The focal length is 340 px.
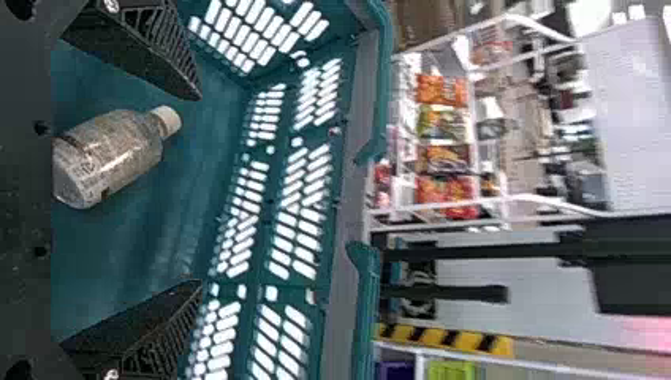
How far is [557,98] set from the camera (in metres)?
5.722

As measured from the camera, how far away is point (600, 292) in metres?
1.017

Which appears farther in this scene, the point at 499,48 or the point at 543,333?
the point at 543,333

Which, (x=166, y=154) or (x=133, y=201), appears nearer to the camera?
(x=133, y=201)

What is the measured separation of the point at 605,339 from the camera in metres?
1.498

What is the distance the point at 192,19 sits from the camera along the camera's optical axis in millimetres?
406

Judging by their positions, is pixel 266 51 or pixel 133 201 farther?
pixel 266 51

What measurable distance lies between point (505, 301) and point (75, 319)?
138.6 cm

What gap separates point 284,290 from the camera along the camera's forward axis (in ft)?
1.099

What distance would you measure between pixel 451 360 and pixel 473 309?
13.19 inches

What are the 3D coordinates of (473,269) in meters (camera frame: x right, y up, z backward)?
(0.756, -0.462, -1.943)

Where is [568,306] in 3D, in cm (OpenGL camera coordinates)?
(108.2, -55.9, -161.5)

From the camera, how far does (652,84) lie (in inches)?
43.28

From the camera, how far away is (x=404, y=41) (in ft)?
6.601

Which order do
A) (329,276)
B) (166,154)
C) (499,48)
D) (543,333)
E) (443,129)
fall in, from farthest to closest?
(543,333) → (443,129) → (499,48) → (166,154) → (329,276)

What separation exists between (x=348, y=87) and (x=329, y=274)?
7.93 inches

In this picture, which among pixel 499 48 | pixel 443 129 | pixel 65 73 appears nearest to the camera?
pixel 65 73

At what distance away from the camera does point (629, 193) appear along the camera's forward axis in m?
1.044

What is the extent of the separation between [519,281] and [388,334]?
80.3 cm

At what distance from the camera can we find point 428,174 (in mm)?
1407

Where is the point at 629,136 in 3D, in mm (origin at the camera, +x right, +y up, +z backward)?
(925, 165, -1092)

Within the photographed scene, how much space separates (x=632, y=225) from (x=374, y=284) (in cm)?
110.0

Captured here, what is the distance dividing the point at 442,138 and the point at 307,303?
4.106 ft
